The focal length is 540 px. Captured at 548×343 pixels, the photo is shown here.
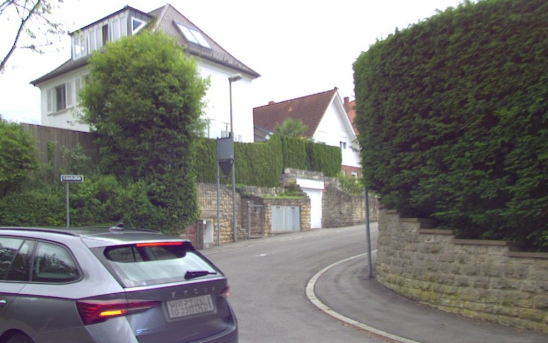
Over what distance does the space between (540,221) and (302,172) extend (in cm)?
2294

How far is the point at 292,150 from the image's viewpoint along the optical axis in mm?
30256

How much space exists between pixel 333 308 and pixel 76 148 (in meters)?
13.7

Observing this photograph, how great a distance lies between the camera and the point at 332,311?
8961 millimetres

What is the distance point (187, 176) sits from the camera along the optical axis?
19.2 metres

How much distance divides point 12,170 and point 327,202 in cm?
1923

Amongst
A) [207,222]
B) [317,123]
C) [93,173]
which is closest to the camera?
[93,173]

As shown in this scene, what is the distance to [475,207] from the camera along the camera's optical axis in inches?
329

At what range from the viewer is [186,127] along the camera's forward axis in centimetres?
1896

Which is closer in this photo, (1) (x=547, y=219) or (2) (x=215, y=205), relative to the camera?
(1) (x=547, y=219)

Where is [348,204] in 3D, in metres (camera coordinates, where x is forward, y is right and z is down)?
(31.57, 4.18, 1.87)

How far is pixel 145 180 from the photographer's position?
19.0 m

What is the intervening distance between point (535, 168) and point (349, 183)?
82.2 ft

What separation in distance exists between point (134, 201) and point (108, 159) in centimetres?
253

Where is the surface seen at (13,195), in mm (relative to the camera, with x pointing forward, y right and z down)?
(15960, -8109, 686)

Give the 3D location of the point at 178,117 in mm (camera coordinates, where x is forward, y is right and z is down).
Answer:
(18752, -3336, -1820)

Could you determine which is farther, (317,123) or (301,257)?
(317,123)

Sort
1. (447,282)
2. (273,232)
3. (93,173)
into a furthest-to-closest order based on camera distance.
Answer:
1. (273,232)
2. (93,173)
3. (447,282)

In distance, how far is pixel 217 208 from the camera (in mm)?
20476

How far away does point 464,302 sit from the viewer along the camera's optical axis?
8.13 meters

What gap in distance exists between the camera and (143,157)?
21.2 m

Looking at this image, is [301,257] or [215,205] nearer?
[301,257]

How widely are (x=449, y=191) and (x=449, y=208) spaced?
1.00 meters
